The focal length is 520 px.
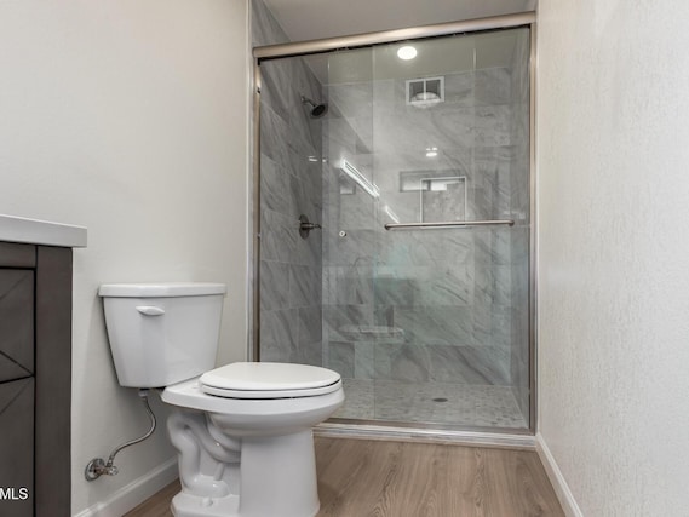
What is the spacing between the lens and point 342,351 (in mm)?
3065

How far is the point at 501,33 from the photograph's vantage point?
2.53m

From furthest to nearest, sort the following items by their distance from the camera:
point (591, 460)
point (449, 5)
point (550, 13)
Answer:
point (449, 5)
point (550, 13)
point (591, 460)

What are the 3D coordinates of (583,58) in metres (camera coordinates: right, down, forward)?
(0.66, -0.55, 1.46)

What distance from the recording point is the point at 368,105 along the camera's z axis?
298cm

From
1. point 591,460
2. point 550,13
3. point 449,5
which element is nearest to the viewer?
point 591,460

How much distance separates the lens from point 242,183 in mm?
2562

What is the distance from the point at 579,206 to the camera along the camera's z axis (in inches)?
59.3

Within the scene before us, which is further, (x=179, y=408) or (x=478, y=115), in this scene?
(x=478, y=115)

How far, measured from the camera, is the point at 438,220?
293 centimetres

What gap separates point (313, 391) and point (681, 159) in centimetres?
106

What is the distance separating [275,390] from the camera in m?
1.46

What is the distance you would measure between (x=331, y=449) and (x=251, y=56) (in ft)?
6.40

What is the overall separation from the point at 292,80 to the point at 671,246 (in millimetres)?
2419

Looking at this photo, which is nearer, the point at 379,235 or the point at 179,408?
the point at 179,408

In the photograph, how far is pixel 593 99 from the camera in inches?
52.5

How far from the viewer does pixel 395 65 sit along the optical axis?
2810mm

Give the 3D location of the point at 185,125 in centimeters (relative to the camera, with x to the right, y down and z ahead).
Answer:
(-61, -52, 199)

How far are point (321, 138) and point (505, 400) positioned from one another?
1.81m

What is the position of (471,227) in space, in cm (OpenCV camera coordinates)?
(70, -17, 288)

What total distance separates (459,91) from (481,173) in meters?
0.47

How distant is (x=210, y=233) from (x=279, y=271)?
73 centimetres

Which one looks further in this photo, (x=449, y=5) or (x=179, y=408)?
(x=449, y=5)
